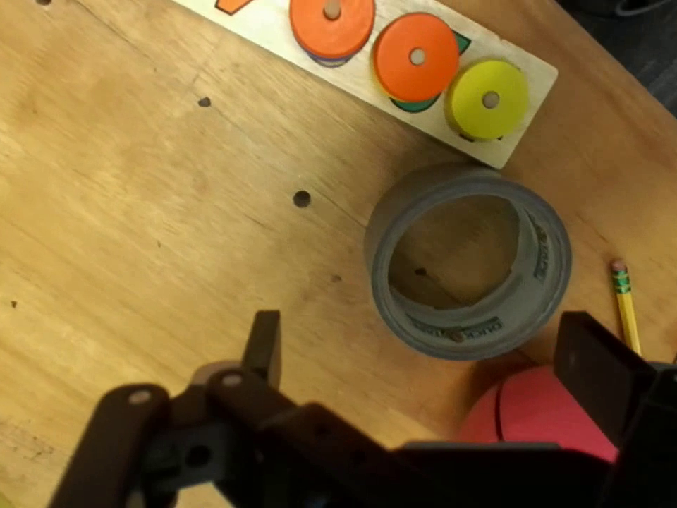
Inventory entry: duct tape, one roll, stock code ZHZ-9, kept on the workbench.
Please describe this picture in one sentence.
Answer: A dark gripper is over a wooden table holding a roll of grey tape, a yellow pencil, a rounded red object and a wooden pegboard with orange and yellow discs.
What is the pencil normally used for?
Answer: It is used for writing or drawing.
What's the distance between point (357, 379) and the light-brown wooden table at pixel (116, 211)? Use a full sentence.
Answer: The light-brown wooden table at pixel (116, 211) lies at a distance from point (357, 379) of about 170 millimeters.
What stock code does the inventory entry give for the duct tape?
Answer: The stock code for the duct tape is ZHZ-9.
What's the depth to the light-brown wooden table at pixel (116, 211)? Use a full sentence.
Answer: The image puts the light-brown wooden table at pixel (116, 211) at a depth of 280 millimeters.
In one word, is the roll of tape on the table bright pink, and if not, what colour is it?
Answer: Grey
